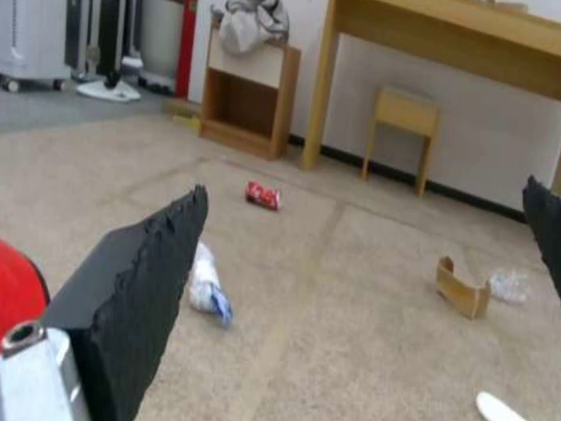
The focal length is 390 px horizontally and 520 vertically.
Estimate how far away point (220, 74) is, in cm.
203.0
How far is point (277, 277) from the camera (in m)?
1.002
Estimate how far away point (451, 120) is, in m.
2.294
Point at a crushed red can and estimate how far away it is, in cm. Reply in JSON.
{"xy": [257, 194], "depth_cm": 138.2}
